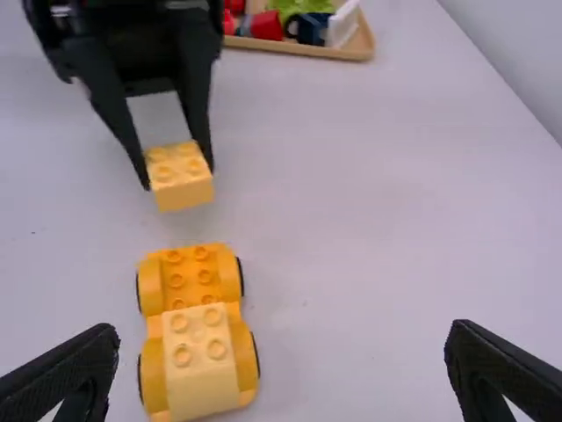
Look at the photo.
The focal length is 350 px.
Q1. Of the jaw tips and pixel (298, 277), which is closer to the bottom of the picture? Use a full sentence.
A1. The jaw tips are closer to the bottom edge than pixel (298, 277).

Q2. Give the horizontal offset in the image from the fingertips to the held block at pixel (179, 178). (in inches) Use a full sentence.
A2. Lining my fingers up with the held block at pixel (179, 178) takes a sideways move of 2.2 inches to the left.

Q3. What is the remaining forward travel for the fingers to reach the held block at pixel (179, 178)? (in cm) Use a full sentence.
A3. Counting only the direction the gripper points, the held block at pixel (179, 178) is ahead of the jaw tips by 10.3 centimetres.

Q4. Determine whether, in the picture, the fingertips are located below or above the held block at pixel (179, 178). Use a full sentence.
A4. In the picture, the fingertips are below the held block at pixel (179, 178).

